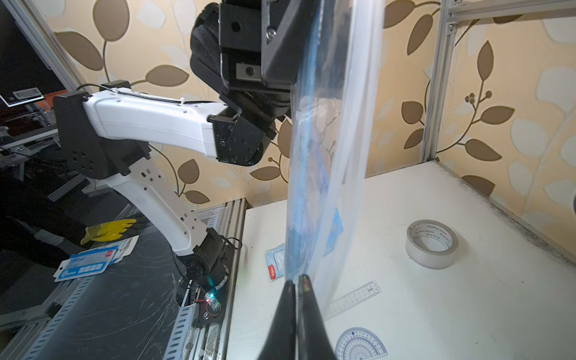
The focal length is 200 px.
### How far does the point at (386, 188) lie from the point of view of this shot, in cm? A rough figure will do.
67

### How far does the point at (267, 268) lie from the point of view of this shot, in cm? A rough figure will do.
53

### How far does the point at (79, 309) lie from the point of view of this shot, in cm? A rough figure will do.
56

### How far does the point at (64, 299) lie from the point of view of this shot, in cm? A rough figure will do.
60

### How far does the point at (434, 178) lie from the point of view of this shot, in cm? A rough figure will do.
66

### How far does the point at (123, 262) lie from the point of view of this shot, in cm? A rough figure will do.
66

